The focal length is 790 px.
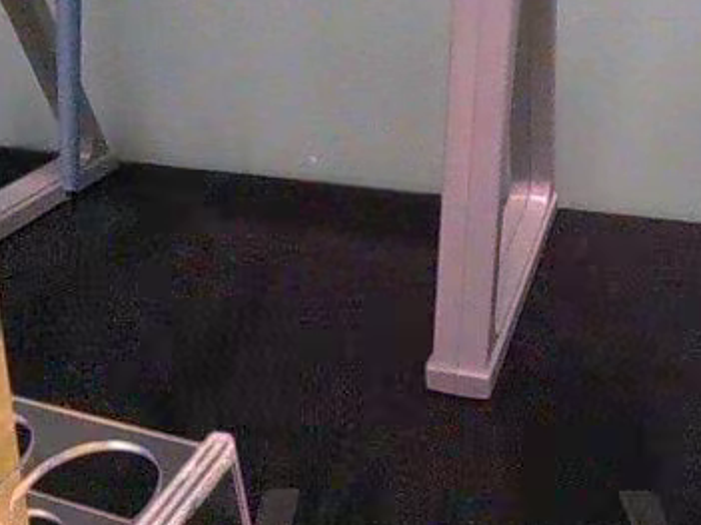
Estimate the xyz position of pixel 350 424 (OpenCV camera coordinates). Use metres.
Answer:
(0.001, 0.061, 0.296)

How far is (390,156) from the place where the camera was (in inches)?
18.46

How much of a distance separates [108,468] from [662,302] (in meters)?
0.242

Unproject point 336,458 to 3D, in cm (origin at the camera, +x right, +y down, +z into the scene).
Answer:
(-0.4, 7.0, 28.2)

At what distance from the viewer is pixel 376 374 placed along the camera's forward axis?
1.050ft

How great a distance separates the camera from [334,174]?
489 millimetres

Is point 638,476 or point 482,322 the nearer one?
point 638,476

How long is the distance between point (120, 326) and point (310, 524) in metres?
0.149

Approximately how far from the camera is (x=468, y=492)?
0.262 m

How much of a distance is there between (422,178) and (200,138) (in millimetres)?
146

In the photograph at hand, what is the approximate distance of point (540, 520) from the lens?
25.0cm

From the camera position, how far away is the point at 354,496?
0.873 feet

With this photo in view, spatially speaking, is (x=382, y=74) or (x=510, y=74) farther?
(x=382, y=74)

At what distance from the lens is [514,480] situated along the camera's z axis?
265mm

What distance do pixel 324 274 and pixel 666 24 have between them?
20.9cm

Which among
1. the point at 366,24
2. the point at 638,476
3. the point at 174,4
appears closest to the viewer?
the point at 638,476

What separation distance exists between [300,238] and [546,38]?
162mm

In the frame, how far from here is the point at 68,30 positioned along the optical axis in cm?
30.6

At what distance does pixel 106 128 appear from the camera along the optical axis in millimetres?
531

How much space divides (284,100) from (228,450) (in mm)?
335

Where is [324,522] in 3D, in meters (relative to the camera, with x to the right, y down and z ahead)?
(-0.008, 0.085, 0.259)

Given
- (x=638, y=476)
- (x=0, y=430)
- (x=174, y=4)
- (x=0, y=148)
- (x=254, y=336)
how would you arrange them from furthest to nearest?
(x=0, y=148)
(x=174, y=4)
(x=254, y=336)
(x=638, y=476)
(x=0, y=430)

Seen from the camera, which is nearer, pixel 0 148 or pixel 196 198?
pixel 196 198
